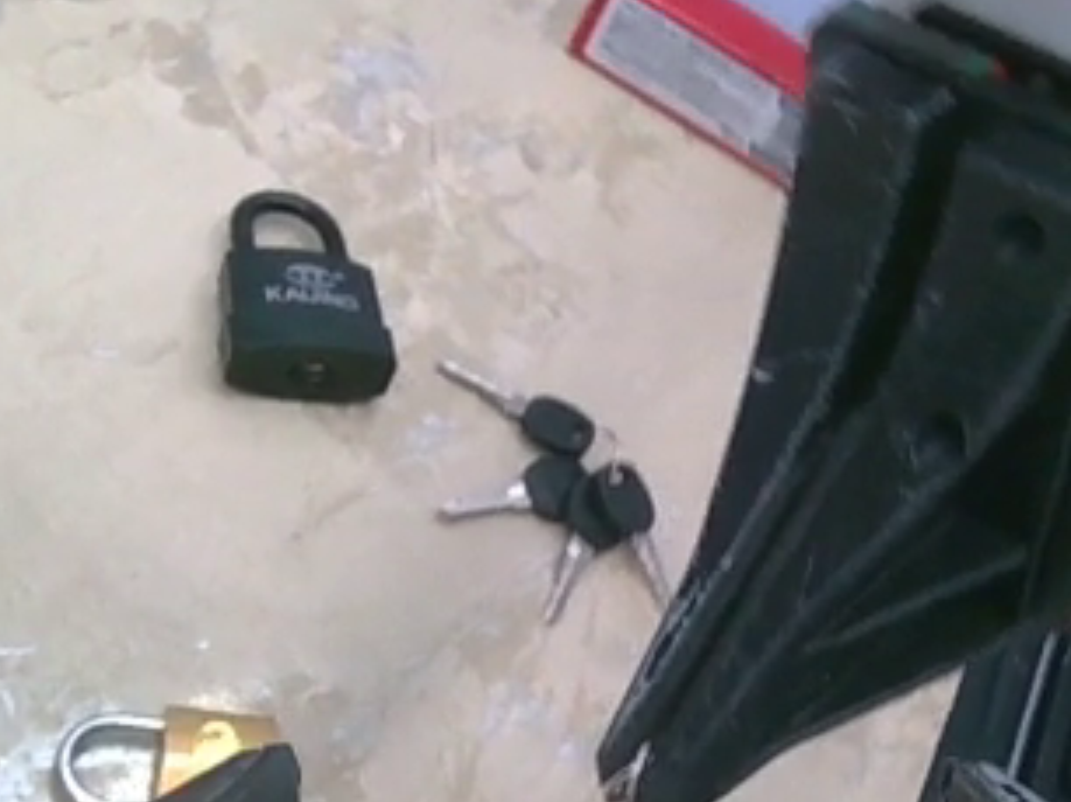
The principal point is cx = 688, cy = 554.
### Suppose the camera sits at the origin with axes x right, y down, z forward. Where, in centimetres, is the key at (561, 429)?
[-4.7, -4.7, 51.5]

